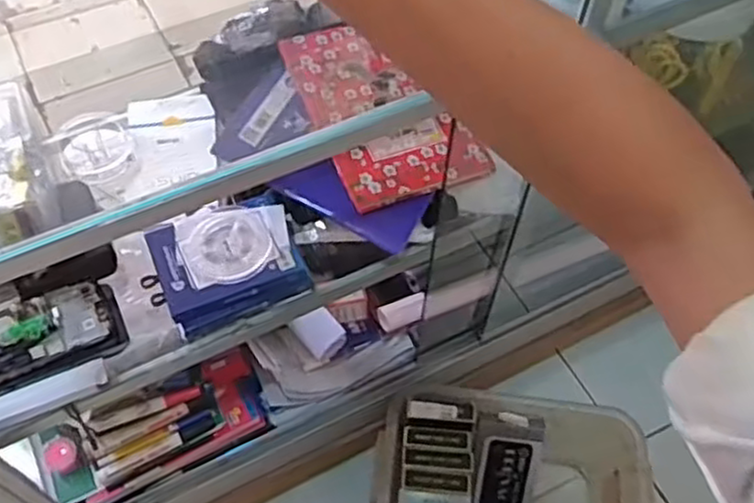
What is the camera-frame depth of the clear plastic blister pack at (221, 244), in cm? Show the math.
Edges: (182, 260), (270, 233)
Actual size across the view ≈ 9.0 cm
Size in the image = √((270 − 182)² + (260 − 233)²) = 92 px
Focal length ≈ 720 px
Depth = focal length × actual size ÷ size in the image = 720 × 9.0 ÷ 92 = 70.4 cm
